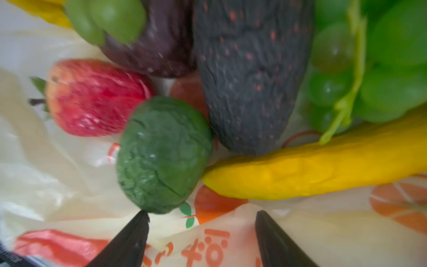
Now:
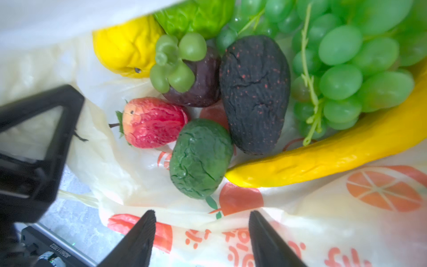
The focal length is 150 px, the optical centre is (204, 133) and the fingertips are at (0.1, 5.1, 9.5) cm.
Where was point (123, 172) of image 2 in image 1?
[43, 176]
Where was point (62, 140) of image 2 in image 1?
out of view
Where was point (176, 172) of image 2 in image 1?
[122, 179]
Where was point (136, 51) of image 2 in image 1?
out of view
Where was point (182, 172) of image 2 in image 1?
[128, 181]
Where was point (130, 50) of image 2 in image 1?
out of view
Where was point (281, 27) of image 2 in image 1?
out of view
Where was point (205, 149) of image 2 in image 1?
[162, 151]
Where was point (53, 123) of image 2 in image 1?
out of view
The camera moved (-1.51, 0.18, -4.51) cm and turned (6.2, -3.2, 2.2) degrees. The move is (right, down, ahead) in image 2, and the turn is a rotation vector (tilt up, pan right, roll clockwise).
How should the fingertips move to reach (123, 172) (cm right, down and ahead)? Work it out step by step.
Match in image 1: (43, 176)
Lens distortion: small
Corrected for the turn = (43, 176) rotated by (-6.2, 3.2, -2.2) degrees = (56, 197)
Disparity in x = 56 − 123 = -67 px
Pixels from centre = 56 − 204 = -148 px
Depth = (focal length × move right − pixels from centre × move ahead) ÷ disparity = (150 × (-1.51) − (-148) × (-4.51)) ÷ (-67) = (-226.5 − 667.48) ÷ (-67) = -893.98 ÷ (-67) = 13.3 cm
Right of the camera ≈ -7.1 cm
Down from the camera ≈ 3.2 cm
Offset = (right, down, depth) − fingertips = (-7.1, 3.2, 13.3) − (0.1, 5.1, 9.5) = (-7.2, -1.9, 3.8) cm
Between the fingers? no
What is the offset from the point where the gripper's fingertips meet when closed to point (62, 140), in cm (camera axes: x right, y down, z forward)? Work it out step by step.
Match in image 1: out of view, so can't triangulate
Estimated depth ≈ 11.2 cm
Right of the camera = (x − centre x) × depth ÷ focal length = (62 − 204) × 11.2 ÷ 150 = -10.6 cm
Down from the camera = (y − centre y) × depth ÷ focal length = (140 − 133) × 11.2 ÷ 150 = 0.5 cm
Offset = (right, down, depth) − fingertips = (-10.6, 0.5, 11.2) − (0.1, 5.1, 9.5) = (-10.7, -4.6, 1.7) cm
Between the fingers? no
